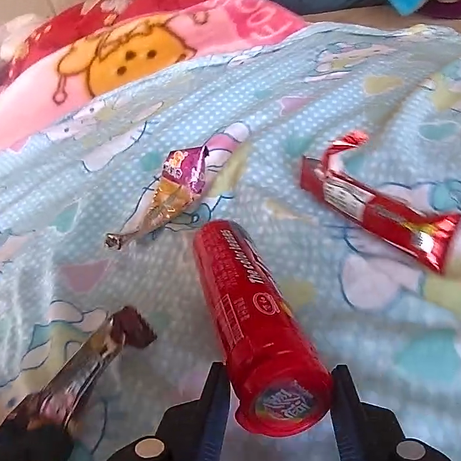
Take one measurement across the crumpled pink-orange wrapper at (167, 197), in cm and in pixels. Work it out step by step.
Physical size ≈ 7.0 cm
Edges: (137, 238), (206, 147)
Size in pixels = √((206 - 137)² + (238 - 147)²) = 114 px
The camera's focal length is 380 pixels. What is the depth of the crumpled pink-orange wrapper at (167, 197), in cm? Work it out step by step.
Distance from the camera = focal length × physical size / size in pixels = 380 × 7.0 / 114 = 23.3 cm
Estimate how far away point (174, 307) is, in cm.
18.5
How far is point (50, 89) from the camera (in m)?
0.422
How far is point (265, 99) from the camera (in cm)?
31.2
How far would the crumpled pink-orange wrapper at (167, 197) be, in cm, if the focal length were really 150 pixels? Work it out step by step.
Distance from the camera = focal length × physical size / size in pixels = 150 × 7.0 / 114 = 9.2 cm
